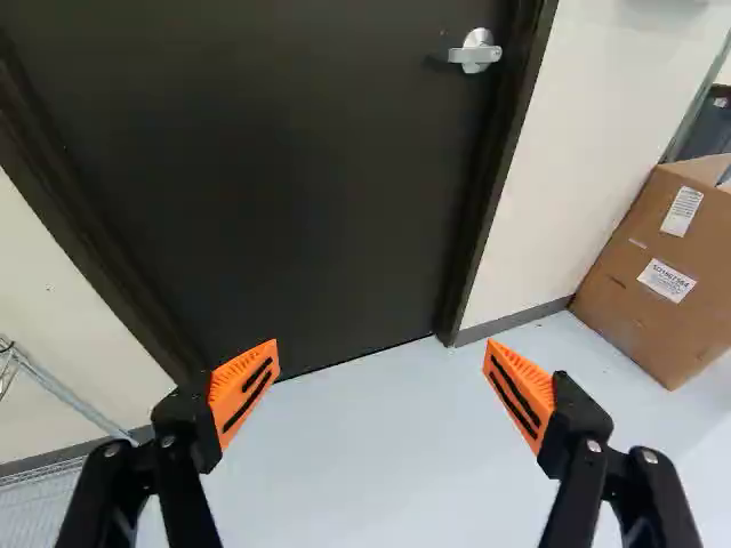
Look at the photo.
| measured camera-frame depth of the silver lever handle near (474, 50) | 53.2 centimeters |
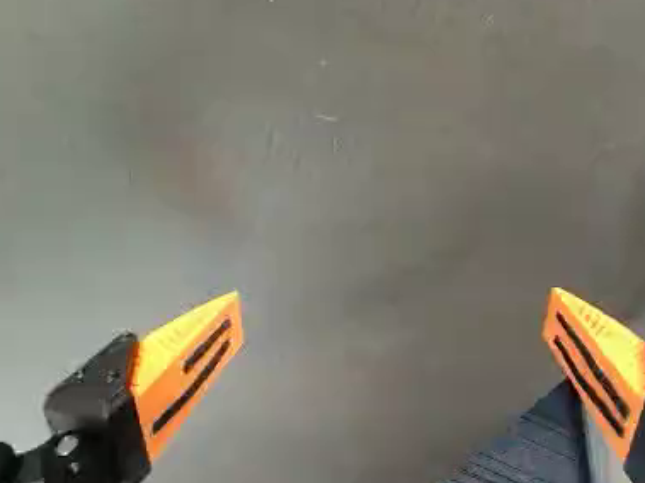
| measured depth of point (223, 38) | 14.3 centimeters |
